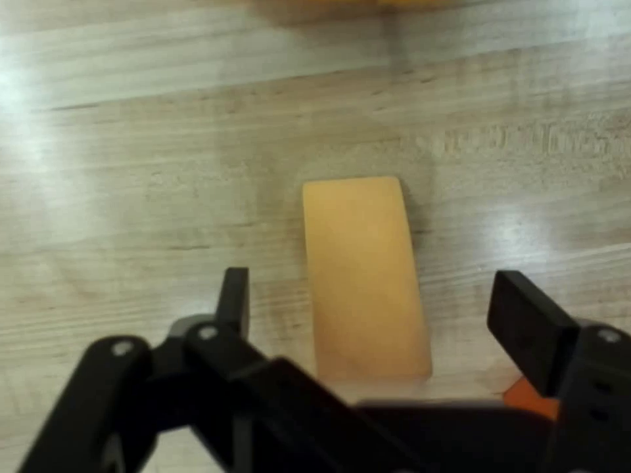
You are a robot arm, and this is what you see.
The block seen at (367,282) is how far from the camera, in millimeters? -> ~162 mm
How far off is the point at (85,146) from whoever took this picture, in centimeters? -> ~18.3 cm
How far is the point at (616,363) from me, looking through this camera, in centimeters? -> ~10.9 cm
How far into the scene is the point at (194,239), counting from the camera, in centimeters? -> ~19.7 cm
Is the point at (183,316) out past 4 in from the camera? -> yes
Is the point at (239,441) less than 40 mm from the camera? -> no
